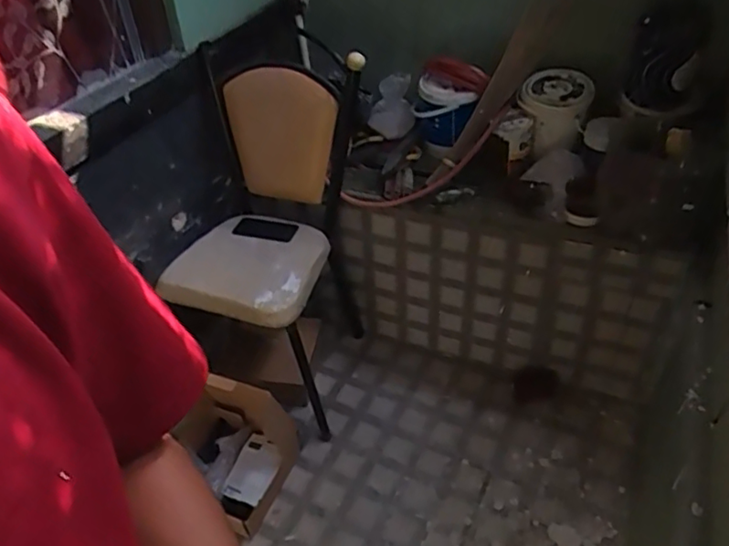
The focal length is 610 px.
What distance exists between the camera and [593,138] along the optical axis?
4.726ft

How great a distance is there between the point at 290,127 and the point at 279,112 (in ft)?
0.136

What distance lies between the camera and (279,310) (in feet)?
4.468

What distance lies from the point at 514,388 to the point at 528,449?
0.188 meters

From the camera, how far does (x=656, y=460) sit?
154.7 cm

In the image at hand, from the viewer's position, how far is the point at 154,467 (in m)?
0.372

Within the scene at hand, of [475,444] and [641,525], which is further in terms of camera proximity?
[475,444]

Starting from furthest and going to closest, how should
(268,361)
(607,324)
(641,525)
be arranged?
(268,361)
(607,324)
(641,525)

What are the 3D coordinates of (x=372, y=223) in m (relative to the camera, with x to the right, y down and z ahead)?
(0.020, -0.132, 1.620)

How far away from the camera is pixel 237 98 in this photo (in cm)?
144.3

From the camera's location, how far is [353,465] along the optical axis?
1621 mm

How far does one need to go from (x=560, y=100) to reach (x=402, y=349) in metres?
0.834

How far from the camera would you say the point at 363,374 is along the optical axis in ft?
5.994

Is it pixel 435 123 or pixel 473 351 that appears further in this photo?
pixel 473 351

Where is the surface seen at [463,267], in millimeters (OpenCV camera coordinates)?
(260, -15, 1609)

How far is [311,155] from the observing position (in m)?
1.468

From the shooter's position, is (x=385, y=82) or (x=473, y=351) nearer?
(x=385, y=82)

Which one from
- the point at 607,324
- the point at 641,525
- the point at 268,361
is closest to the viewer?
the point at 641,525

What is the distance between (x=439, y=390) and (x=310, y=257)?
62.8 cm

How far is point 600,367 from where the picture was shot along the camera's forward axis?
1.667 metres

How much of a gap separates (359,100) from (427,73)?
0.186 m

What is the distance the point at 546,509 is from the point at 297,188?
100.0cm

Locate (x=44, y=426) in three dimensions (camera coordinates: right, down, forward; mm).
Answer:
(-113, 54, 212)
